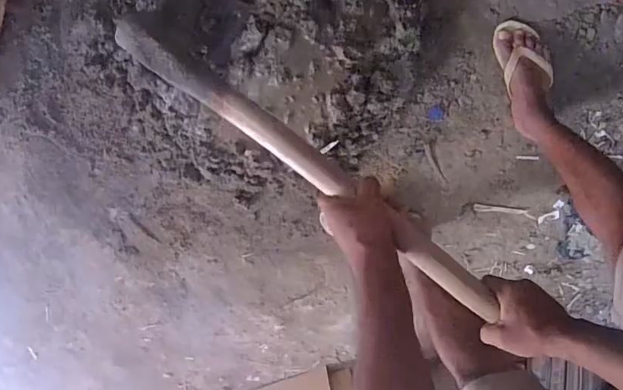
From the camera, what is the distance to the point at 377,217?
1.654 ft

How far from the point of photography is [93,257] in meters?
1.091

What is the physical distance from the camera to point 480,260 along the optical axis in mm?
1148

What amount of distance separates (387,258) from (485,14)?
0.583 m

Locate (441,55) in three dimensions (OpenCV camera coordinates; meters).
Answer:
(0.243, -0.275, 0.864)

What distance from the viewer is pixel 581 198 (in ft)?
2.174

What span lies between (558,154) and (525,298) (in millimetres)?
355

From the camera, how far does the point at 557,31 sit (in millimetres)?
801

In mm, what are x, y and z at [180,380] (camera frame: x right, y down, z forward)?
(-421, 541, 1309)

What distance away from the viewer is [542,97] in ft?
2.620

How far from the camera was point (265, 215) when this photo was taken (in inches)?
41.03

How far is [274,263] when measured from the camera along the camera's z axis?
1101 mm

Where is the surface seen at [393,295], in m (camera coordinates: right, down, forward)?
(0.078, 0.098, 0.442)

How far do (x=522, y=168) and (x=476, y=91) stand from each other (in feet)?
0.781

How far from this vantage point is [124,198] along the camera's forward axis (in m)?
1.021
